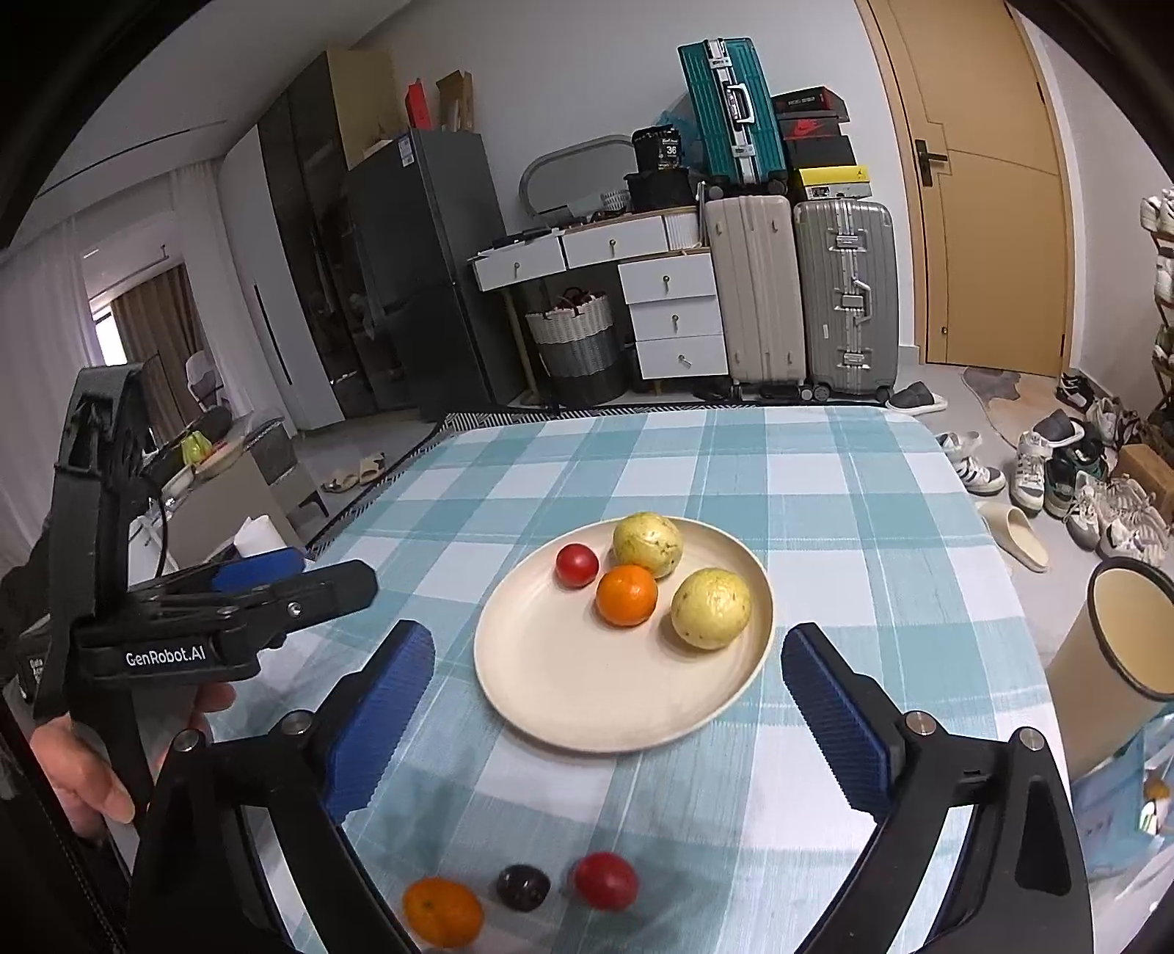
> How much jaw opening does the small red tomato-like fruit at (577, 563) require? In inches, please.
Around 1.4 inches.
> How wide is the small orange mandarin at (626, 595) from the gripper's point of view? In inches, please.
Around 1.7 inches.
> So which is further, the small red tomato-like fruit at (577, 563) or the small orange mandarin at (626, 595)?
The small red tomato-like fruit.
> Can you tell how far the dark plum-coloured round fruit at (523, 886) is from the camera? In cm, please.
Around 16.7 centimetres.
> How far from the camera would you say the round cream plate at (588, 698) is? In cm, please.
Around 28.0 centimetres.
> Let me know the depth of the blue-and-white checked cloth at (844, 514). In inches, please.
Around 14.9 inches.
